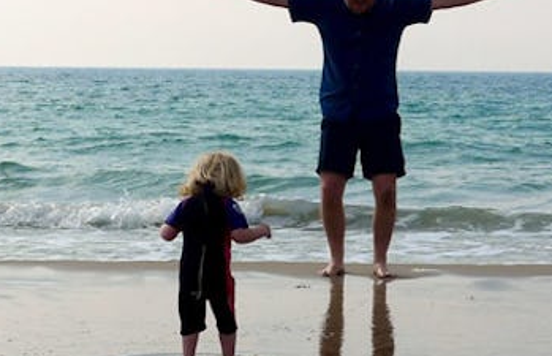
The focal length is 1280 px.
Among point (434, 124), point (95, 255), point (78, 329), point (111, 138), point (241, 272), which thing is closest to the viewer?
point (78, 329)

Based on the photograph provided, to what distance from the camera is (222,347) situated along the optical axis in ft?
19.2

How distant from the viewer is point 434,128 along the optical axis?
30.6 meters

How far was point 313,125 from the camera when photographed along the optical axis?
3168 centimetres

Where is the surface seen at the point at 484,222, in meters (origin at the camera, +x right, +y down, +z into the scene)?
(2.06, 0.44, 12.60)

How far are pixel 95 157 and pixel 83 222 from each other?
30.1ft

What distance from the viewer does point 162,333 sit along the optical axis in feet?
21.9

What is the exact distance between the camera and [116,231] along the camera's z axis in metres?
12.3

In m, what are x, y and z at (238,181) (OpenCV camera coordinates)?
(-0.17, 0.01, 5.72)

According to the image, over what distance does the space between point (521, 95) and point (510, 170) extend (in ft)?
120

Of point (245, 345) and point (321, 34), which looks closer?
point (245, 345)

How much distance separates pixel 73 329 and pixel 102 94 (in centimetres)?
4640

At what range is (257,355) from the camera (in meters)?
6.09

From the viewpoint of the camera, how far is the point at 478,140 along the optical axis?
86.9 ft

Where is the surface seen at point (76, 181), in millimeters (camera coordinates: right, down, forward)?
(-2824, 42, 18212)

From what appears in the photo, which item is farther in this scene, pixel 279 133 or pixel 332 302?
pixel 279 133

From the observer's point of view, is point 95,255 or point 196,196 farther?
point 95,255

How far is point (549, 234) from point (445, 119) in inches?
926

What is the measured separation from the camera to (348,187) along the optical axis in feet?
51.6

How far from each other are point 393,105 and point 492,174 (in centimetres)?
1186

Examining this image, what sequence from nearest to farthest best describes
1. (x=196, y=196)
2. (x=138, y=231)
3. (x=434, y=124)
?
(x=196, y=196) < (x=138, y=231) < (x=434, y=124)

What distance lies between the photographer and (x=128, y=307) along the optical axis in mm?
7414

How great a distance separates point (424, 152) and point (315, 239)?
12.4 meters
